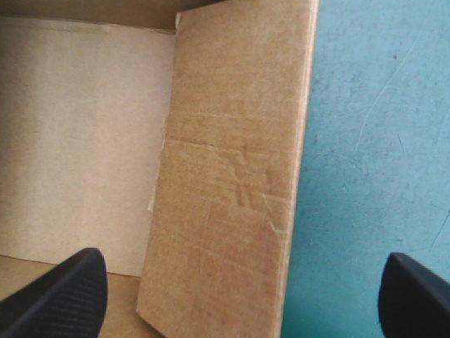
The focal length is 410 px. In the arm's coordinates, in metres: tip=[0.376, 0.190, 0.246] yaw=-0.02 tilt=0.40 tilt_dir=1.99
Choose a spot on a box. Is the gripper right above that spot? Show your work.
Box: at (95, 153)
Going straight down, the gripper lands at: (263, 248)
Error right in the picture: about -0.134 m
Error up in the picture: about 0.042 m
Picture right, in the arm's axes = (cos(yaw), sin(yaw)) = (cos(-0.02), sin(-0.02)) = (1.000, -0.020)
Picture up, in the arm's axes = (-sin(yaw), cos(yaw)) = (0.020, 1.000)
Move = error right * picture right + error up * picture up = -0.134 * (1.000, -0.020) + 0.042 * (0.020, 1.000) = (-0.133, 0.045) m
New position = tip + move = (0.376, 0.190) + (-0.133, 0.045) = (0.243, 0.235) m
Distance to move = sqrt((-0.133)^2 + 0.045^2) = 0.140 m
Lined up (within 0.02 m)? 0.140 >= 0.02, so no
